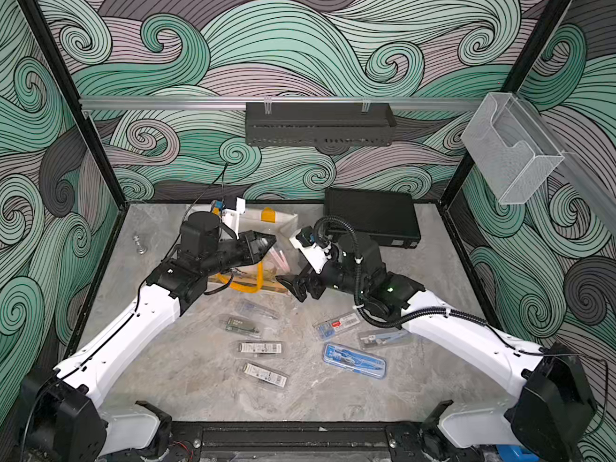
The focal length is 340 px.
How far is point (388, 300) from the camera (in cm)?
56.2
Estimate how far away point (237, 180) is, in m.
1.21
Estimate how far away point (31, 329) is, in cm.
81.5
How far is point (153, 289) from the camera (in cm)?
54.2
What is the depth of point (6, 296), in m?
0.74
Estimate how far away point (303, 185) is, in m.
1.23
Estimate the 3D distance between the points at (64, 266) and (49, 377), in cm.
61.5
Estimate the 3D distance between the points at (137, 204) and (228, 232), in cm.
76.4
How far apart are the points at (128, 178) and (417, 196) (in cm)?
105.7
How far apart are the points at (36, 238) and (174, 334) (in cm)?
41.6
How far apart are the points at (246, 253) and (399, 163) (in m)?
0.76
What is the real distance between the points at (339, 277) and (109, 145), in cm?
86.5
